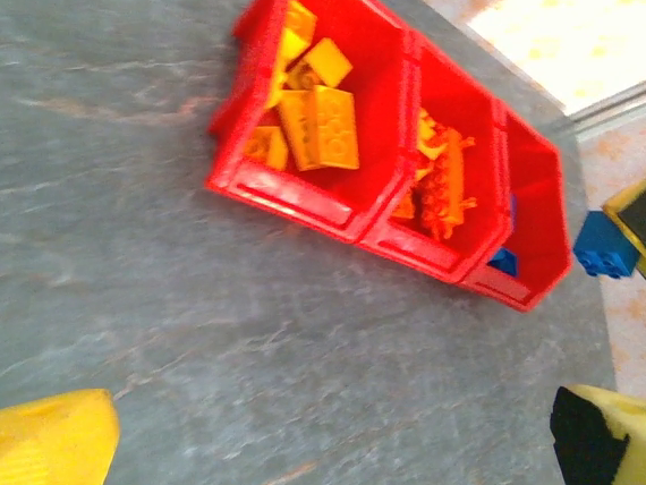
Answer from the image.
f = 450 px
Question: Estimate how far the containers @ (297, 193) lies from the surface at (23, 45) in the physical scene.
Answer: The containers @ (297, 193) lies at a distance from the surface at (23, 45) of about 179 millimetres.

